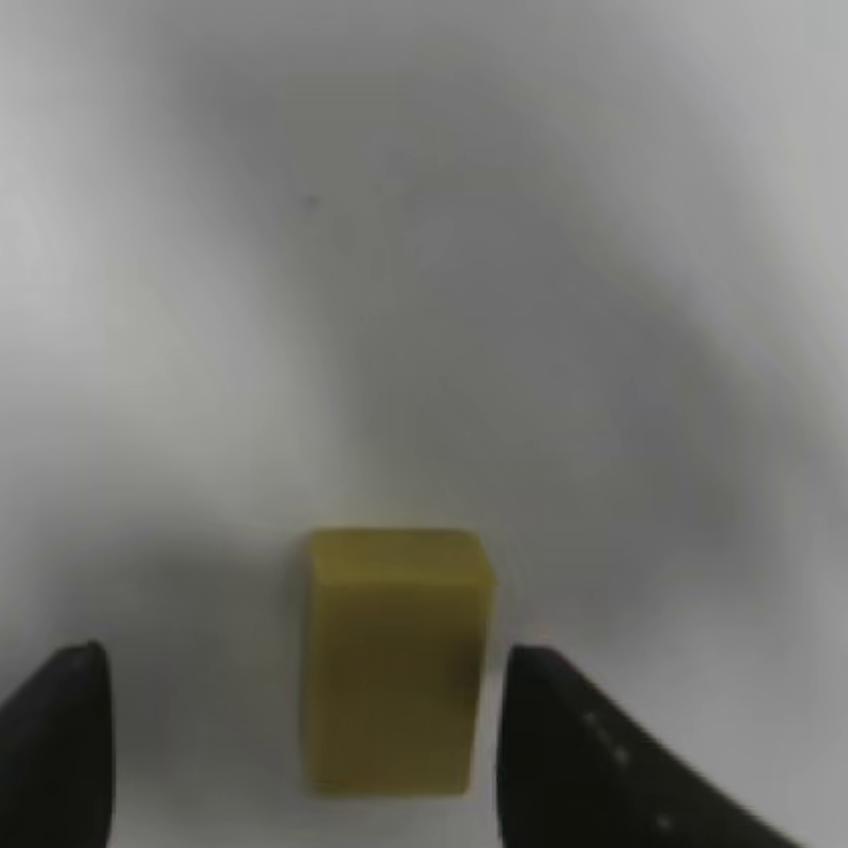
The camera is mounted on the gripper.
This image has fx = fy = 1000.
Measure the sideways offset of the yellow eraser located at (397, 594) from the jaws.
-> right by 1.1 cm
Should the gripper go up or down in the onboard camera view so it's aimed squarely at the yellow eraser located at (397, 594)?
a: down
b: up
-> b: up
